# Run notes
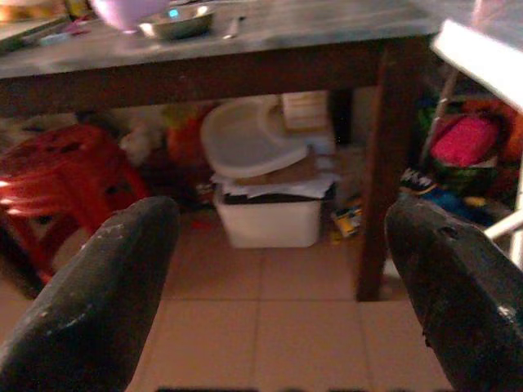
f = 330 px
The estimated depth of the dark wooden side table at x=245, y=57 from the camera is 50.7 centimetres.
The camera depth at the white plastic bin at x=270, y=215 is 99.1 centimetres.
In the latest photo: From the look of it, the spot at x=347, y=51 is 49.9 centimetres from the camera.
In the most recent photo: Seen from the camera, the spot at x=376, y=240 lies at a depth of 78.5 centimetres.
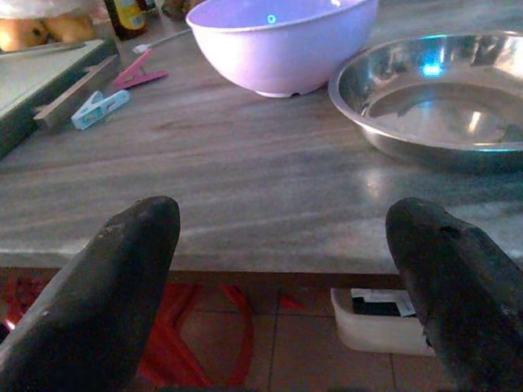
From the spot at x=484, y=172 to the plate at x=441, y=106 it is 6.8 centimetres.
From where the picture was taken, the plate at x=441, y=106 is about 21.5 centimetres away.
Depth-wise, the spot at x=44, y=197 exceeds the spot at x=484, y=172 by 5.4 centimetres.
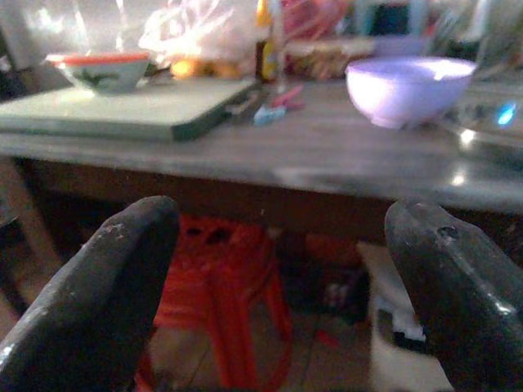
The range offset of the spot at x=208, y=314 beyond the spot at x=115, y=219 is 50.0 centimetres.
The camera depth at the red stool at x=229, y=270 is 56.5 centimetres.
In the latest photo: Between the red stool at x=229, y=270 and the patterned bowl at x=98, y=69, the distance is 37.7 centimetres.
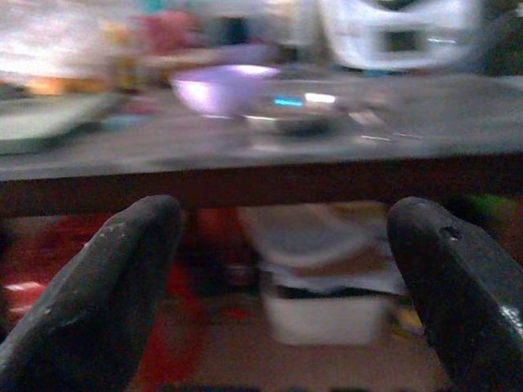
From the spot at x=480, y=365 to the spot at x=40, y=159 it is 52.1 centimetres.
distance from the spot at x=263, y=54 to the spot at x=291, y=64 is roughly 10.1 centimetres
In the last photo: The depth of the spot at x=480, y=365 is 6.2 centimetres.
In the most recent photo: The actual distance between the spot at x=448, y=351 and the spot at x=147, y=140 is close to 49.3 centimetres.
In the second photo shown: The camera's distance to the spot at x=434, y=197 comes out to 16.3 centimetres.
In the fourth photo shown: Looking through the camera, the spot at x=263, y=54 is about 83.9 centimetres away.
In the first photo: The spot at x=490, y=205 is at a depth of 85.3 centimetres.
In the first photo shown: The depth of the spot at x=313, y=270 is 97.8 centimetres.
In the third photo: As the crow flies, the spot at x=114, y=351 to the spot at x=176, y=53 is 64.6 centimetres.
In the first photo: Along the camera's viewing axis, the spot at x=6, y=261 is 93.2 centimetres out.
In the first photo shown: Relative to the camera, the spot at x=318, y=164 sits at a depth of 97.9 centimetres.
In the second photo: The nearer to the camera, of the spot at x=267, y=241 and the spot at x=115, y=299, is the spot at x=115, y=299.
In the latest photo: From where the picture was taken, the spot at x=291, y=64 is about 90.6 centimetres away.
